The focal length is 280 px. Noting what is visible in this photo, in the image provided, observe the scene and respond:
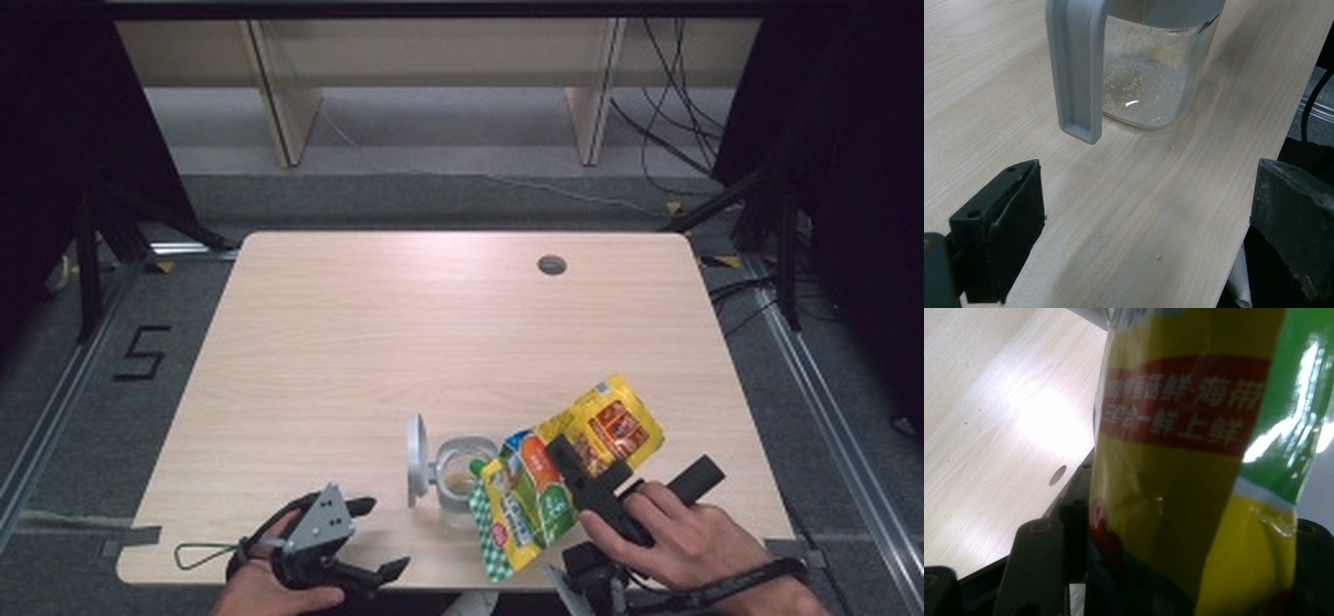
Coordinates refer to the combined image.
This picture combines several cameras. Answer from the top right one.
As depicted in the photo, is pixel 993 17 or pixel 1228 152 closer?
pixel 1228 152

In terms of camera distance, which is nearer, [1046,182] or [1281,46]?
[1046,182]

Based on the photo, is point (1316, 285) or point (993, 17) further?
point (993, 17)

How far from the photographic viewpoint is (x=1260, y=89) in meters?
0.204

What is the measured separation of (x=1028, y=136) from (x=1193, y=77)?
10.3 centimetres

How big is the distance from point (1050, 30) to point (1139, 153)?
3.31 inches

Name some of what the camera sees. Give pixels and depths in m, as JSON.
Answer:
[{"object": "jar", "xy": [1150, 71], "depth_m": 0.139}]

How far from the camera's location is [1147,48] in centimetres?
12.8

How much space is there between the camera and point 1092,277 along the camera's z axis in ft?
0.400

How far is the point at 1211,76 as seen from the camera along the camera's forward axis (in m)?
0.209

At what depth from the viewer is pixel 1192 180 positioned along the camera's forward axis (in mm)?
155

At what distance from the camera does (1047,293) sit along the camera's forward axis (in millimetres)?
117

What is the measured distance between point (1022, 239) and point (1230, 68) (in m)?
0.198

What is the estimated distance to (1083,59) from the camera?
10.7 centimetres

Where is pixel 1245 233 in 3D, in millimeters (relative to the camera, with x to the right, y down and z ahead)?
(57, 40, 138)

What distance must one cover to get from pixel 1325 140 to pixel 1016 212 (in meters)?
1.201

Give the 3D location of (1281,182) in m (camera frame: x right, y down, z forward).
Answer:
(0.044, 0.008, 0.080)

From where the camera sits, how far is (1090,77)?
0.110m
